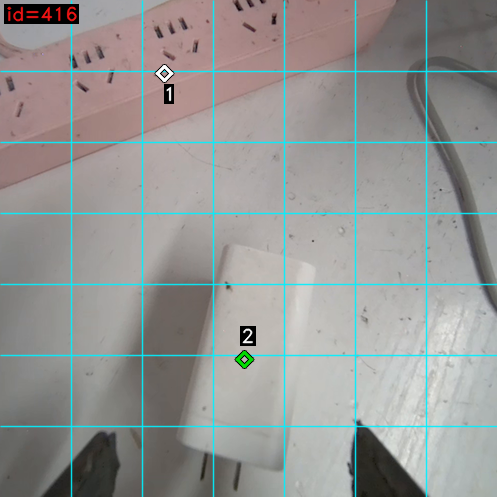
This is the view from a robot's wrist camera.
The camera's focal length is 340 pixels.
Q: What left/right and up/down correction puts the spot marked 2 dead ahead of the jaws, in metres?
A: right 0.005 m, then up 0.017 m
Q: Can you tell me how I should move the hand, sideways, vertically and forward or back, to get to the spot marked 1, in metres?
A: left 0.029 m, then up 0.085 m, then forward 0.114 m
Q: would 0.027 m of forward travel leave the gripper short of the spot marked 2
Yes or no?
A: no
